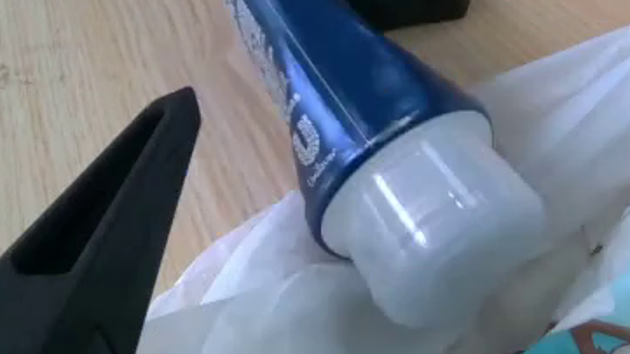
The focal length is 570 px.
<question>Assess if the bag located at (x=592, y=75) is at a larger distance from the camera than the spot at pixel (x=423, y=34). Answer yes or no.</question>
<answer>no</answer>
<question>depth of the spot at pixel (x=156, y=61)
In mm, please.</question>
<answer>~259 mm</answer>
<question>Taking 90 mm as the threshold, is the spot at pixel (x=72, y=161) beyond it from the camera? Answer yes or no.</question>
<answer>yes</answer>
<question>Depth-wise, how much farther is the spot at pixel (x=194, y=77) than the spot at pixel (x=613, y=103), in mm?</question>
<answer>~73 mm</answer>
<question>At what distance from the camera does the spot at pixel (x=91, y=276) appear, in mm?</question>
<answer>~79 mm</answer>
